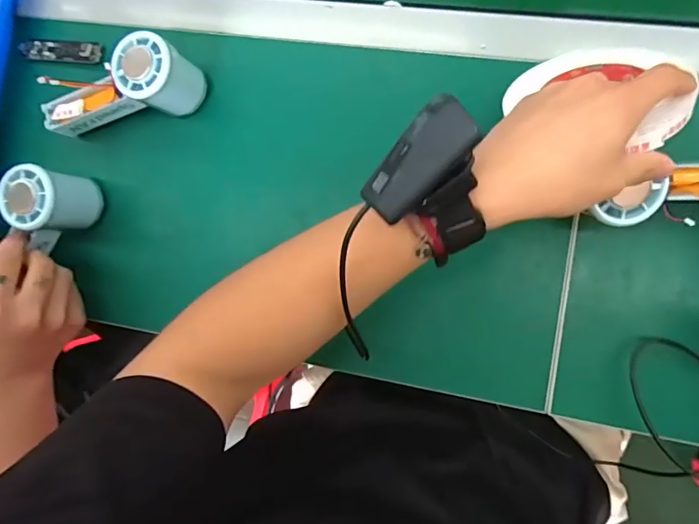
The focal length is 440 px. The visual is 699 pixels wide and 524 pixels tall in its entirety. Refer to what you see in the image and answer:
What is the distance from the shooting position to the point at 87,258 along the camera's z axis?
1.430 ft

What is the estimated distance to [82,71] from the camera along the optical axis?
462mm

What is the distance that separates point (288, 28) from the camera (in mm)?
647

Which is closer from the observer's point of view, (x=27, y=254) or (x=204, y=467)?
(x=204, y=467)

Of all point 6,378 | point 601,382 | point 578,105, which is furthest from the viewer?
point 6,378

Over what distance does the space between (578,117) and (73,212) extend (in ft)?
1.39

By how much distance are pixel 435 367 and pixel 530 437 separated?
0.447ft

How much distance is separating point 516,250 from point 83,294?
0.41 m

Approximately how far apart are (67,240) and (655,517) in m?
1.46

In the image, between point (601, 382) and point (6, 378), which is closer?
point (601, 382)

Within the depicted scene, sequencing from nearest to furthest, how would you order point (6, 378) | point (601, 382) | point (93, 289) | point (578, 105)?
point (578, 105) → point (601, 382) → point (6, 378) → point (93, 289)

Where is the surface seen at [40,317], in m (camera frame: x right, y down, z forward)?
(-0.253, 0.045, 0.377)

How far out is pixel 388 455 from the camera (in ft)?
1.15

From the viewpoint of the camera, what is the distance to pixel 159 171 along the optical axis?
454mm

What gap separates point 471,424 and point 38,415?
39.3 centimetres

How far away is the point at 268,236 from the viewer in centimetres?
44.4

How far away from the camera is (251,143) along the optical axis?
43.9 centimetres

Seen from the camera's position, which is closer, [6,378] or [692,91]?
[692,91]

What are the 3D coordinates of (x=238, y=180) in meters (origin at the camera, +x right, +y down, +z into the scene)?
(-0.110, -0.083, 0.444)

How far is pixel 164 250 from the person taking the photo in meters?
0.44

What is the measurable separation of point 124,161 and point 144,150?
0.080 ft

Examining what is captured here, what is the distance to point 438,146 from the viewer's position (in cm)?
22.5

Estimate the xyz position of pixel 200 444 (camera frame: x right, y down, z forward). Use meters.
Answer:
(-0.086, 0.106, 0.263)
